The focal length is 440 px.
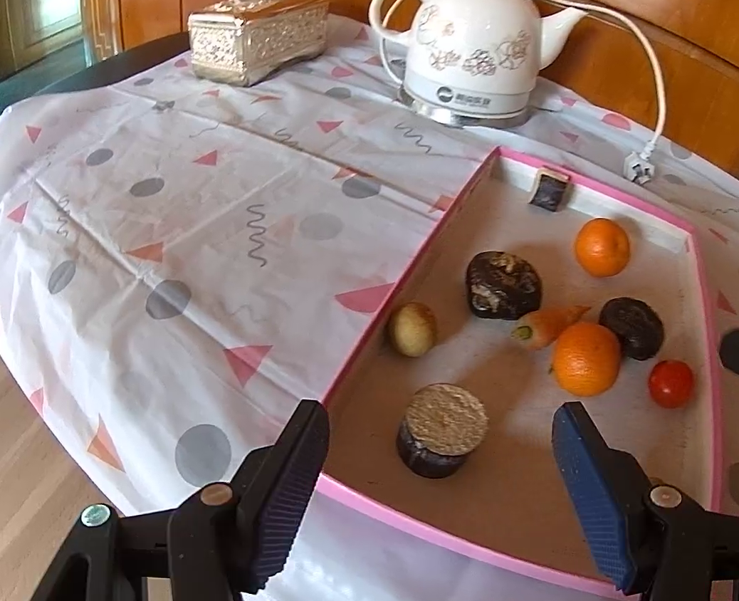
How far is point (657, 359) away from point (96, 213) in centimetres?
42.0

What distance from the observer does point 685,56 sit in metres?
0.354

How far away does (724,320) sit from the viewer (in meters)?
0.261

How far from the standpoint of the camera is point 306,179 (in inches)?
13.34

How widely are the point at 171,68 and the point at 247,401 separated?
0.559m

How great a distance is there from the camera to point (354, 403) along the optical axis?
0.673 ft

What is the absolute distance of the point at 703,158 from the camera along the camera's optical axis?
1.340 feet

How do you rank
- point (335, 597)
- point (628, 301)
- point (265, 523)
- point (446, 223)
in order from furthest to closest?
1. point (446, 223)
2. point (628, 301)
3. point (335, 597)
4. point (265, 523)

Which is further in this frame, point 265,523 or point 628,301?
point 628,301

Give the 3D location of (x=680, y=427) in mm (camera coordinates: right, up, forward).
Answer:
(173, -75, 195)

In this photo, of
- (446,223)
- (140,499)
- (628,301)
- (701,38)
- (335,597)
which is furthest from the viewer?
(701,38)

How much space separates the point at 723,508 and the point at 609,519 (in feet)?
0.617

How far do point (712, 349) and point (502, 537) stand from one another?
169 mm

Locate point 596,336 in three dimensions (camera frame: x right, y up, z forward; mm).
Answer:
(110, -18, 193)

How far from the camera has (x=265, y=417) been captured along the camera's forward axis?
0.199 m

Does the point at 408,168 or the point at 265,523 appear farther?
the point at 408,168

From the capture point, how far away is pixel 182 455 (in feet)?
0.611

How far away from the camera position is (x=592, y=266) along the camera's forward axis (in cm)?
26.4

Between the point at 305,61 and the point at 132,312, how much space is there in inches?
17.35

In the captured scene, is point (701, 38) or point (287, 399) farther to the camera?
point (701, 38)

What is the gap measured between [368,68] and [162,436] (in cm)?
49.9

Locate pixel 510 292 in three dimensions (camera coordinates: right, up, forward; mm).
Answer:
(77, 4, 230)

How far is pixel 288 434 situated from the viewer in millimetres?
98
